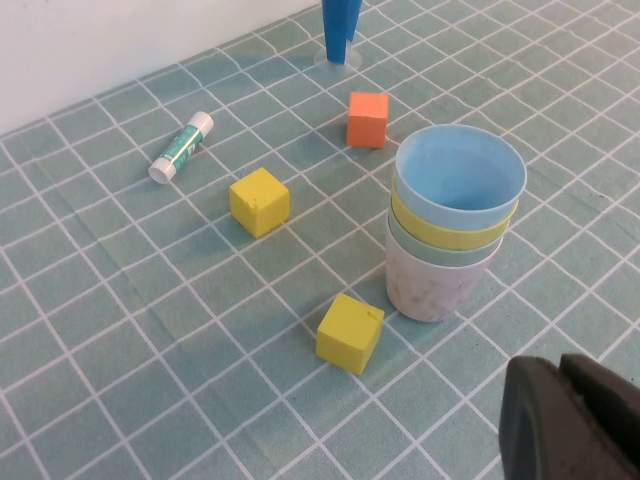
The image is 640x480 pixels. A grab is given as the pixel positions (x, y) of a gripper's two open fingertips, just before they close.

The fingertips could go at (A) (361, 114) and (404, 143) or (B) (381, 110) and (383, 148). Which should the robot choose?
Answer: B

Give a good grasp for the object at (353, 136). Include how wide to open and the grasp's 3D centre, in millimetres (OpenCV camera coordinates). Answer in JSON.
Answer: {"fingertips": [[336, 124], [395, 130]], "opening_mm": 56, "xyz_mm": [42, -113, 578]}

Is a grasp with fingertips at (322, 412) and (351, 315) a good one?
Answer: No

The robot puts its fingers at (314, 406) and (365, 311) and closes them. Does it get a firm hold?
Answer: No

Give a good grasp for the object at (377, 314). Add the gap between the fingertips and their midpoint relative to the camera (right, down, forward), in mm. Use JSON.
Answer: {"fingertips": [[318, 303], [369, 389]], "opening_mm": 76, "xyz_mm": [15, 69, 428]}

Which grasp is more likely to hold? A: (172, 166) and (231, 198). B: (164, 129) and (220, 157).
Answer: B

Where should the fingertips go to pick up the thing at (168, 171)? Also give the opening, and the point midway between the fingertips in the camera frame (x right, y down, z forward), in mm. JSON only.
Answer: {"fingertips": [[156, 139], [218, 160]], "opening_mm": 64, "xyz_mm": [-123, -88, 556]}

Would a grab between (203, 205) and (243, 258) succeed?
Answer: No

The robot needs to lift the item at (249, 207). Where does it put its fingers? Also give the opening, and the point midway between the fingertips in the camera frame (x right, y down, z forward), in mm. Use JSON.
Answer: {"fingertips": [[218, 231], [301, 196]], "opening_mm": 78, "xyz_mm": [-50, -27, 504]}

